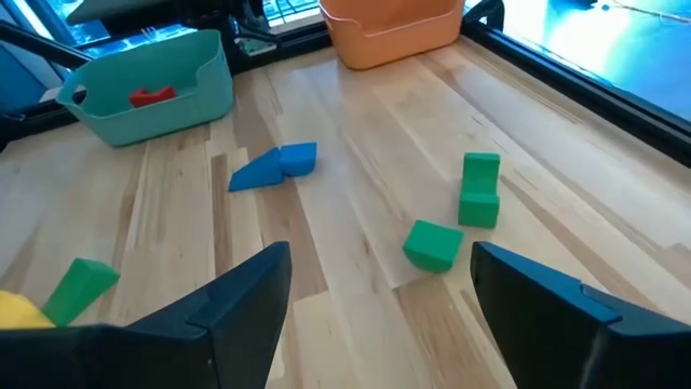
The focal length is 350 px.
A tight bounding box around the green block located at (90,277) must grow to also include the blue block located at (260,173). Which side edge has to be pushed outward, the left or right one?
Right

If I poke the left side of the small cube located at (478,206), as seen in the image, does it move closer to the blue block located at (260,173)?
No

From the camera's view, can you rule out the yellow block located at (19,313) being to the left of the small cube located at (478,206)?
No

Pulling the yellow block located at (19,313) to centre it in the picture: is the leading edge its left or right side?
Right

